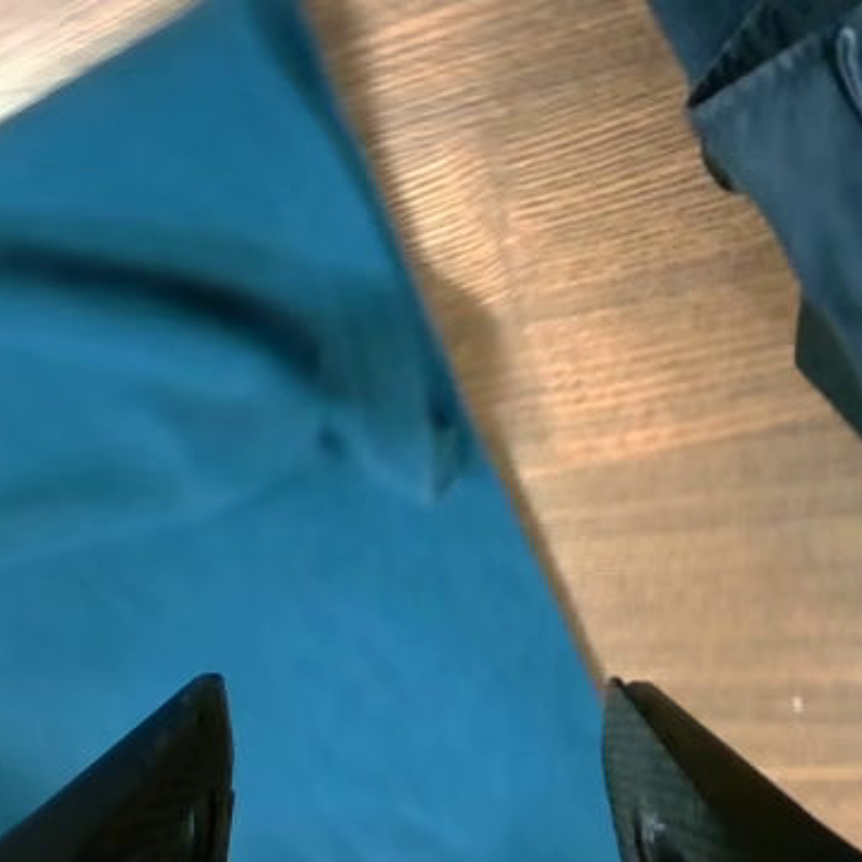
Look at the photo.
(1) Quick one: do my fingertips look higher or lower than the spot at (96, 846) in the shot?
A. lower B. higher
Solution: B.
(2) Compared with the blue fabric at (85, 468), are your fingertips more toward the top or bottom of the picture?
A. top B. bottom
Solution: B.
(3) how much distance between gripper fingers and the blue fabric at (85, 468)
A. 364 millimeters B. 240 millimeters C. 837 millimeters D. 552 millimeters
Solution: B.
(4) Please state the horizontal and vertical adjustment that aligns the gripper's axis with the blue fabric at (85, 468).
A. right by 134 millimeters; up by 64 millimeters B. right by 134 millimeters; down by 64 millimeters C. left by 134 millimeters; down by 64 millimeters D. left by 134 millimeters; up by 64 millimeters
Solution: C.
